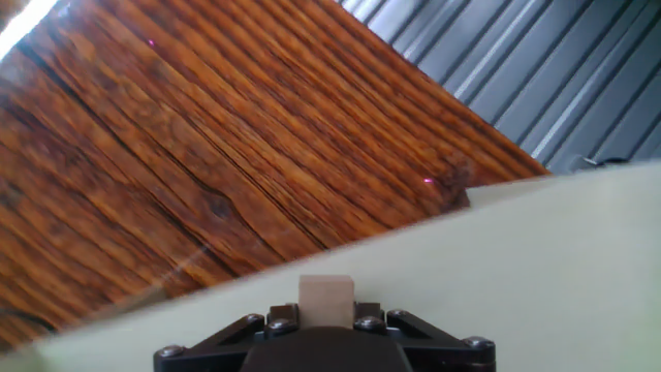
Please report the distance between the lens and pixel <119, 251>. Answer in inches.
21.2

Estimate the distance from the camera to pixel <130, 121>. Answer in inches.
21.5

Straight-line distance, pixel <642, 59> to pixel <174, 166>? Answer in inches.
23.3

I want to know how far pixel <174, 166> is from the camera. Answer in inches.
21.5

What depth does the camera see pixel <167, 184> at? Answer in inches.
21.5

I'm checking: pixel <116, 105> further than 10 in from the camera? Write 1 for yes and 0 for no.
1

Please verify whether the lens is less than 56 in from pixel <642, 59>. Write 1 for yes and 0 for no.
1

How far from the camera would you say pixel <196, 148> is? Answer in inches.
21.6

